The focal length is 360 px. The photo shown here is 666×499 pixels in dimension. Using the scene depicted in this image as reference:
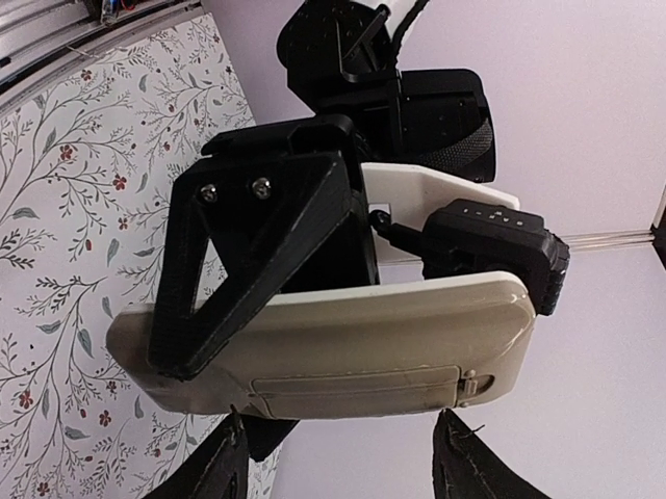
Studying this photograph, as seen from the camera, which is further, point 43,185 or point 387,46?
point 43,185

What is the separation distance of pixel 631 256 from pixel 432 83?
0.909 meters

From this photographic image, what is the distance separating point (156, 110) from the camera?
39.5cm

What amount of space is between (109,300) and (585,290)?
92.2 centimetres

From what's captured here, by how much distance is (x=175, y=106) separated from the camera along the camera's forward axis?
43.1 cm

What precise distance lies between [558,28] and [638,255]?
63.7 centimetres

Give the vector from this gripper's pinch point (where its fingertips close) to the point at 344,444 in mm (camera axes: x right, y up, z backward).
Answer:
(19, -338, -535)

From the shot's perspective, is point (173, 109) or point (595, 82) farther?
point (595, 82)

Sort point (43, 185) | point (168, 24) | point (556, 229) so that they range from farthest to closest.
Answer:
point (556, 229), point (168, 24), point (43, 185)

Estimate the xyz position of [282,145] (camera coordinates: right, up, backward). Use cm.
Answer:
(-1.9, 3.6, -12.2)

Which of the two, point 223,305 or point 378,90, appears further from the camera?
point 378,90

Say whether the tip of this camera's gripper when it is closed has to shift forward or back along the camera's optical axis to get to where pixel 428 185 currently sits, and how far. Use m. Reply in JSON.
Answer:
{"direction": "forward", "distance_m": 0.045}

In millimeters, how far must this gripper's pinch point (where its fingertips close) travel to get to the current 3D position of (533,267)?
80

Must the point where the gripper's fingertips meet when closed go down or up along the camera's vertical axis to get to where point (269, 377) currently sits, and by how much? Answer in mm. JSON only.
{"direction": "up", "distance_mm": 17}

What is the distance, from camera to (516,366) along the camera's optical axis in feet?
0.280

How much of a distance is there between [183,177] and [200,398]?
7.8 cm

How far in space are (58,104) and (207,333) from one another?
1.111ft

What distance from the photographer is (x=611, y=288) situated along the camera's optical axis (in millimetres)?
678

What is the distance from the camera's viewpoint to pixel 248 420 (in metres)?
0.105

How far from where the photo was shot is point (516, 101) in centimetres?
57.8

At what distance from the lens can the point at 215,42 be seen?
51.9 centimetres

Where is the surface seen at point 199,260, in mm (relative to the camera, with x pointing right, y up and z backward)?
(-43, -4, -108)

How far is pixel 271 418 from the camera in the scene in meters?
0.100

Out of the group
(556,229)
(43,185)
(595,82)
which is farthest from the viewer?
(556,229)

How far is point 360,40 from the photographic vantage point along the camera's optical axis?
0.634ft

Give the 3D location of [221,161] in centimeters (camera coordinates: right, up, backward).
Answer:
(-4.2, 3.2, -12.5)

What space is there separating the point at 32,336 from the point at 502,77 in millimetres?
766
